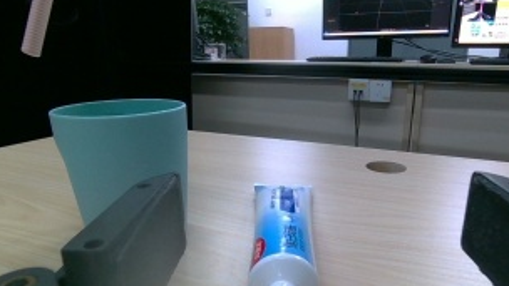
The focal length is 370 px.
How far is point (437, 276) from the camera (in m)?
0.230
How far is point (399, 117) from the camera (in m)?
1.454
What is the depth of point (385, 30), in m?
1.694
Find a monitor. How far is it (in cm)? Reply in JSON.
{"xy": [385, 4], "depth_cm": 165.6}
